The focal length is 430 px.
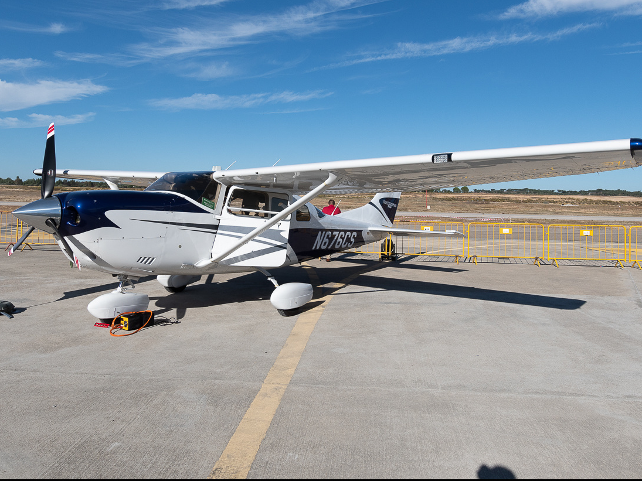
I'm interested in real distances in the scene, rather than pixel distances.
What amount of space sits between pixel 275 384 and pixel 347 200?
69033 millimetres

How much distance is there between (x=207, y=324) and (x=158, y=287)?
297cm

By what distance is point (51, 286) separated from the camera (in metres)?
8.00

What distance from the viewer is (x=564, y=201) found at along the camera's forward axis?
73.7 m

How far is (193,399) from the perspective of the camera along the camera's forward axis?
3.54 meters

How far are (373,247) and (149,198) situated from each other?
425 inches

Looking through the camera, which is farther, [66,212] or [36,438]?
[66,212]

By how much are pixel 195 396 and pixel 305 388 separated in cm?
92

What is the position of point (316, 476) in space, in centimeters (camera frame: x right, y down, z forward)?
(-2, 136, 251)

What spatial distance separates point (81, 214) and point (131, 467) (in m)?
3.43

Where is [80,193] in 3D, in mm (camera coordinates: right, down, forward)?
(-2893, -565, 5254)

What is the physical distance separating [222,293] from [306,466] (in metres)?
5.39

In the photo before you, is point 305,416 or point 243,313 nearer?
point 305,416

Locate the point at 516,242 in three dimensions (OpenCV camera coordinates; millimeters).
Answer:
(8511, 101, 18598)

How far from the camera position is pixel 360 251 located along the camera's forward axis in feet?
48.6

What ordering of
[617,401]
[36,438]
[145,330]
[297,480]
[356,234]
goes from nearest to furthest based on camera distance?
[297,480] < [36,438] < [617,401] < [145,330] < [356,234]

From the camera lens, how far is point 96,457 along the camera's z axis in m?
2.71

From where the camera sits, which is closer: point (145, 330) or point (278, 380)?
point (278, 380)

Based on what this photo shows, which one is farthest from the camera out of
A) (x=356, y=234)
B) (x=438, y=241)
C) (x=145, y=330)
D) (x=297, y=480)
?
(x=438, y=241)

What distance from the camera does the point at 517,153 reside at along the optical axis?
4.71 metres

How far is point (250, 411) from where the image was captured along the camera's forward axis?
3.34 metres

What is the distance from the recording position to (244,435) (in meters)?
3.00

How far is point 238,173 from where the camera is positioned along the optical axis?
6384mm
